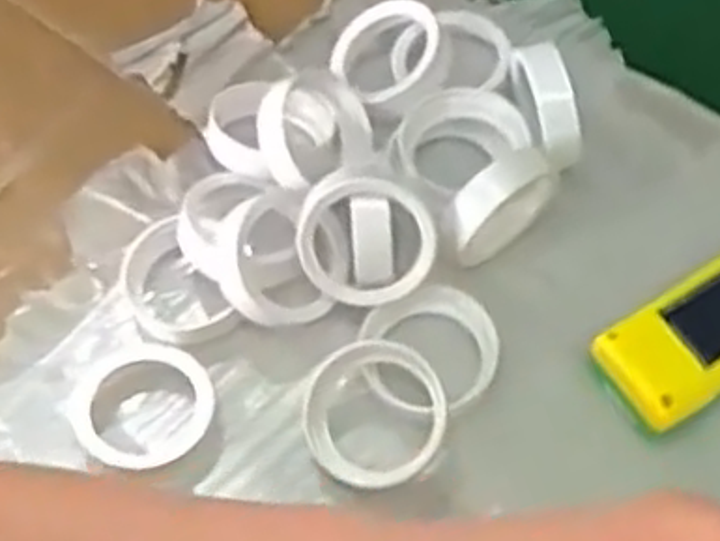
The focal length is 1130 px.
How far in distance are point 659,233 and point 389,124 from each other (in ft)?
0.401

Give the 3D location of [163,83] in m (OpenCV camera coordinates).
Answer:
(-0.091, -0.086, 0.521)

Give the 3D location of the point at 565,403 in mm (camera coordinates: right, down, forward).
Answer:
(78, 50, 429)

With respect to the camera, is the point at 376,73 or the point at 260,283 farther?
the point at 376,73

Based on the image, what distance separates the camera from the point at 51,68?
52.9cm

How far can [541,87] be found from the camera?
0.459 m

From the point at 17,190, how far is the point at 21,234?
0.024m

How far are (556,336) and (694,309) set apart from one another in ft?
0.175

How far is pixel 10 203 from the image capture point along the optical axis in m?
0.499

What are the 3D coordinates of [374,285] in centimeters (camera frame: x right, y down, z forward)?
(0.6, 0.6, 44.3)

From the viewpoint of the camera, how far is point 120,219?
485 mm

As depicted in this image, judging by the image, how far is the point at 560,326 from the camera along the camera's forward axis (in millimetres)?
442

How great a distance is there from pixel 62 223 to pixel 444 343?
0.175 meters

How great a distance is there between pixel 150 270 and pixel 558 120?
0.177 meters

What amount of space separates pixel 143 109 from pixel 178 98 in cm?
1.7

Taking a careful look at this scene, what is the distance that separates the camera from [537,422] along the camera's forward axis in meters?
0.428

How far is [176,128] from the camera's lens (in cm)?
50.6

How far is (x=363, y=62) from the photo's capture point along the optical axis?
0.523m

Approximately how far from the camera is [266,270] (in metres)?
0.445
